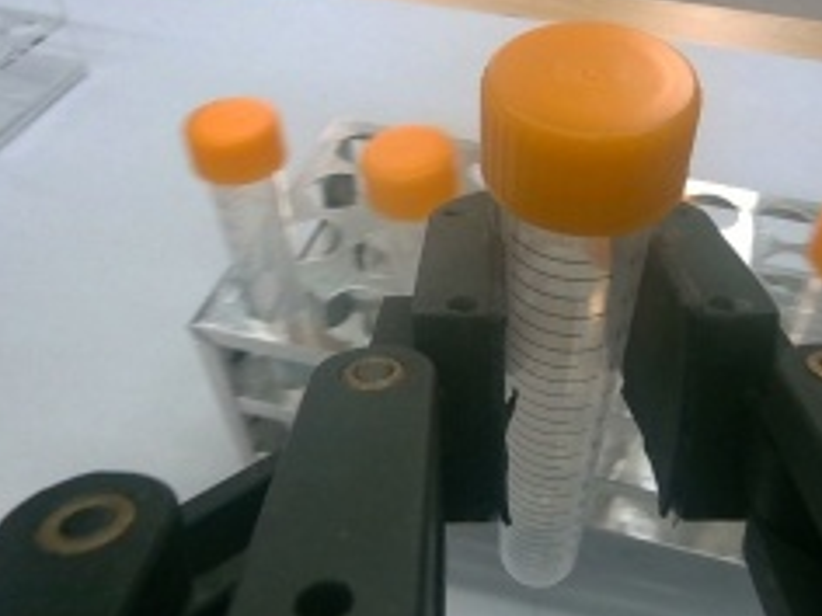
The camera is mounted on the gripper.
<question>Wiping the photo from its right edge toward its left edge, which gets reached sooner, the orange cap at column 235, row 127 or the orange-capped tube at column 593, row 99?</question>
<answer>The orange-capped tube.</answer>
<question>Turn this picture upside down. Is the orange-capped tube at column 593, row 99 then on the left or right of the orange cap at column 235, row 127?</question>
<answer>Left.</answer>
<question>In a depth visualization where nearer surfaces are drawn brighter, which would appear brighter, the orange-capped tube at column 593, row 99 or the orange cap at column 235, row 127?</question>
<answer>The orange-capped tube.</answer>
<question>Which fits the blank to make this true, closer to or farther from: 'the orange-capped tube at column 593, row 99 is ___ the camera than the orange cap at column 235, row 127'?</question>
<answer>Closer to.</answer>
